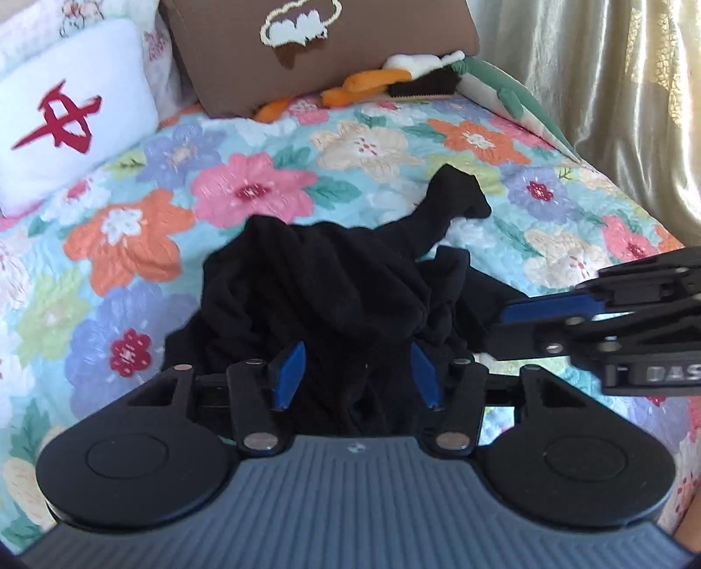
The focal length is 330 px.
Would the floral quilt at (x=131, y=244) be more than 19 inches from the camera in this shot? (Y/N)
N.
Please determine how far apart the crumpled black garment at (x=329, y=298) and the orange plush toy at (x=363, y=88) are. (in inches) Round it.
17 inches.
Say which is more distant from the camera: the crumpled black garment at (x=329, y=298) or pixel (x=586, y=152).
Pixel (x=586, y=152).
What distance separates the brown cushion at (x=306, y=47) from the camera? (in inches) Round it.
18 inches.
